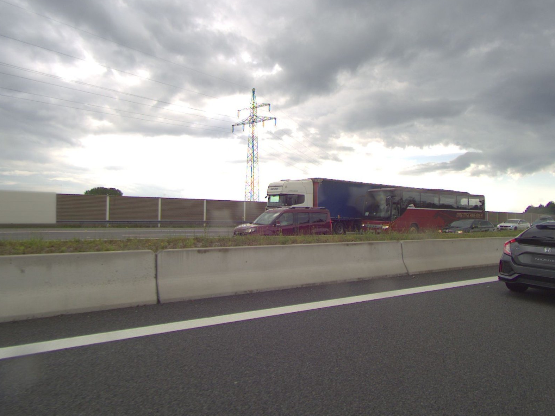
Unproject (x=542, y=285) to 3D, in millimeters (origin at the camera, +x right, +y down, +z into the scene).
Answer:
(3483, 986, 4735)

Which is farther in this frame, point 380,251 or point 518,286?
point 380,251

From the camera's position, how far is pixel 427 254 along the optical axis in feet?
30.8

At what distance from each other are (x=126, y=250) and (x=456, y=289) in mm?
5201

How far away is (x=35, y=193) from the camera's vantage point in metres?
29.7

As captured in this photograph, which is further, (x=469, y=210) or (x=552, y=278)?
(x=469, y=210)

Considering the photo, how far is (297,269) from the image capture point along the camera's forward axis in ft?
22.9

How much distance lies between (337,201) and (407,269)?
682 inches

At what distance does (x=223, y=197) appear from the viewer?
39.6 meters

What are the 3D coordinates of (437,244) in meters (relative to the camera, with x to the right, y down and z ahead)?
(4.35, 0.96, 9.65)

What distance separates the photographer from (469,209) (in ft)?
94.7

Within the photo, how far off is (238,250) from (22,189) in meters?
31.4

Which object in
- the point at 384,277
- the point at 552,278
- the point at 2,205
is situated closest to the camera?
the point at 552,278

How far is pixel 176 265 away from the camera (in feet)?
18.6

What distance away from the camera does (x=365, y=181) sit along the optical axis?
27.4 meters

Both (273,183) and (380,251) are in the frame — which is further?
(273,183)

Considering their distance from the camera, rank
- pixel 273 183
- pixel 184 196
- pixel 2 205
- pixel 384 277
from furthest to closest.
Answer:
1. pixel 184 196
2. pixel 2 205
3. pixel 273 183
4. pixel 384 277

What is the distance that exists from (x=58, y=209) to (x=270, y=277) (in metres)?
31.2

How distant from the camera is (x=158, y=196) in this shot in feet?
117

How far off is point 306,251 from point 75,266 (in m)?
4.20

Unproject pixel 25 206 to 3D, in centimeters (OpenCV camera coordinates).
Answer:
(-2203, -16, 2923)

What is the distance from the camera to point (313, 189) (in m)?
24.6

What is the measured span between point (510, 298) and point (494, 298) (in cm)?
22
